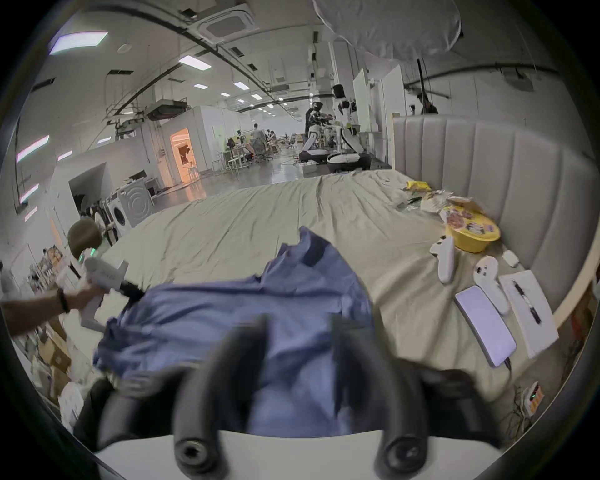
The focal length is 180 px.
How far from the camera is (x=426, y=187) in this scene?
2.017ft

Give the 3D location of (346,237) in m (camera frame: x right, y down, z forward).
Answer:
(0.122, -0.007, 0.456)

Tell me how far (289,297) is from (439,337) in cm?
26.9

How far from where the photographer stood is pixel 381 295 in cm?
28.5

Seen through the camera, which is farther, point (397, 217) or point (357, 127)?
point (357, 127)

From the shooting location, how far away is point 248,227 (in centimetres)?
59.1

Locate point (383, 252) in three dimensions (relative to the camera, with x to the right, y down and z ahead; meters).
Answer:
(0.194, 0.030, 0.381)

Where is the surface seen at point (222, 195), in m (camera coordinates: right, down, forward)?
(-0.487, -0.279, 1.027)

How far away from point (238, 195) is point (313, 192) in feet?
1.459

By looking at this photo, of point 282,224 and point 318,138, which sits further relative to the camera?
point 318,138

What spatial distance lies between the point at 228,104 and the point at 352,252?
840.8 centimetres

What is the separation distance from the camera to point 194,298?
0.338 meters

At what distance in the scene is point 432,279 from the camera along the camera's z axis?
0.289m

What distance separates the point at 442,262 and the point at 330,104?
7535 millimetres

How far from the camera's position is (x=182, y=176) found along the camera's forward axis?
240.50 inches

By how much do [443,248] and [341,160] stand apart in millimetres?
2618

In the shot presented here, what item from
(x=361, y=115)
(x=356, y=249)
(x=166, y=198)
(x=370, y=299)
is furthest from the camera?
(x=166, y=198)

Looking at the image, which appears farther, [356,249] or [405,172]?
[405,172]

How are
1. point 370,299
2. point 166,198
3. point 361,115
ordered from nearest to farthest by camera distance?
point 370,299 → point 361,115 → point 166,198

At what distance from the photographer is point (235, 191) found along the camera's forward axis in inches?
42.07

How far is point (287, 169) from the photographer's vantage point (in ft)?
13.288

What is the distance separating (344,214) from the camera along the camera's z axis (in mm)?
562

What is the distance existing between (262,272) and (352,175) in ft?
2.715
